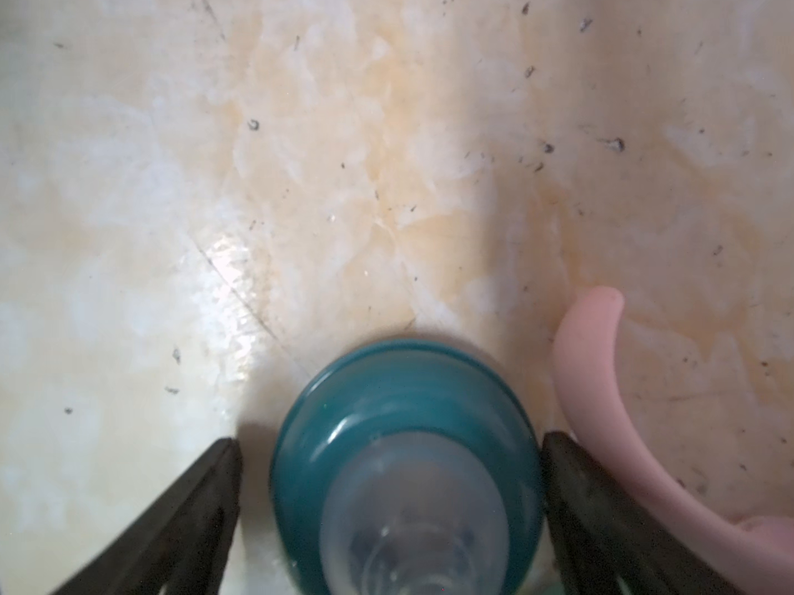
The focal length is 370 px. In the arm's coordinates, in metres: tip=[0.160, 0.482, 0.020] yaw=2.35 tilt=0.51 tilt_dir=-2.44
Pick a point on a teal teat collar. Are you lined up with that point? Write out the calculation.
Teal teat collar: pixel (402, 385)
Where the gripper would land: (388, 469)
Gap right in the image: about 0.002 m
Gap up in the image: about 0.023 m
Image right, in the arm's axes = (cos(yaw), sin(yaw)) = (cos(2.35), sin(2.35)) = (-0.703, 0.711)
Image up, in the arm's axes = (-sin(yaw), cos(yaw)) = (-0.711, -0.703)
Move = gap right * image right + gap up * image up = 0.002 * (-0.703, 0.711) + 0.023 * (-0.711, -0.703) = (-0.018, -0.015) m
Goal = tip + move = (0.160, 0.482) + (-0.018, -0.015) = (0.142, 0.467) m
Length of the move = sqrt((-0.018)^2 + (-0.015)^2) = 0.023 m
Lined up (within 0.02 m)? 0.023 >= 0.02, so no
